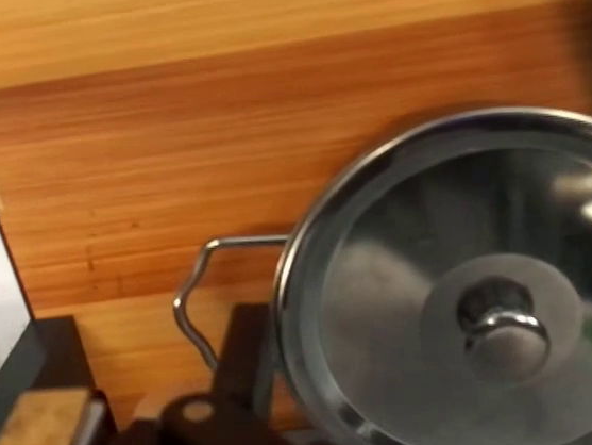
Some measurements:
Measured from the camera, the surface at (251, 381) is 0.123 m away.
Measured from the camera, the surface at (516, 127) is 0.157 m away.
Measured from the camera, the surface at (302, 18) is 0.179 m away.
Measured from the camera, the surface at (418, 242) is 0.170 m away.
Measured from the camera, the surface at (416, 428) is 0.187 m away.
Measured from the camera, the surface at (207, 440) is 0.104 m away.
